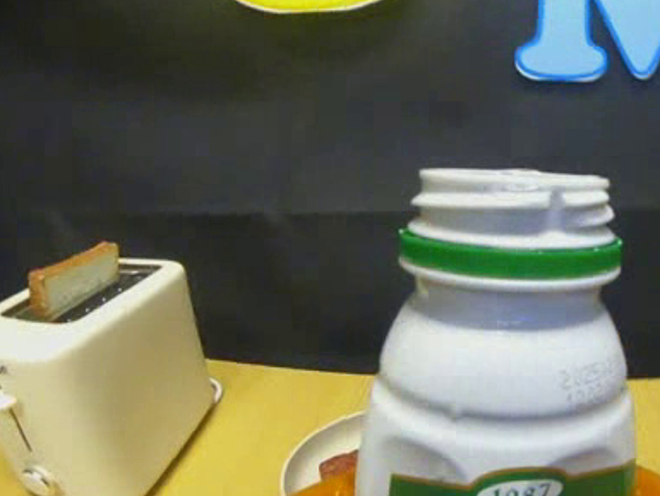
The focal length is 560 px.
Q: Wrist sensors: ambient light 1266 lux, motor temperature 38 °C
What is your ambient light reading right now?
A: My ambient light reading is 1266 lux.
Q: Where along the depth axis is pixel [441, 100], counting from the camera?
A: Somewhere near 59.7 cm.
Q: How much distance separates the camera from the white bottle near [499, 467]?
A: Looks like 8.1 cm.
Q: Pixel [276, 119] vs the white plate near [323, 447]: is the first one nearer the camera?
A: Nope
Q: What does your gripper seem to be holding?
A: I seem to be holding an open white bottle, with orange parts that look like my gripper on both sides of it.
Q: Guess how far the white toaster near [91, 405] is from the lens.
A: Estimated at 35.0 cm.
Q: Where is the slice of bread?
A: The slice of bread is sticking out of the slot in the top of the toaster.
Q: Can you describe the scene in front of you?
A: A cream toaster with a slice of bread in it stands on a light wooden table, in front of a dark backdrop with bright cut-out shapes on it. A white bottle with a green ring around its neck and no cap is close to the camera on the right. Behind the bottle is part of a white plate with something reddish-brown on it.
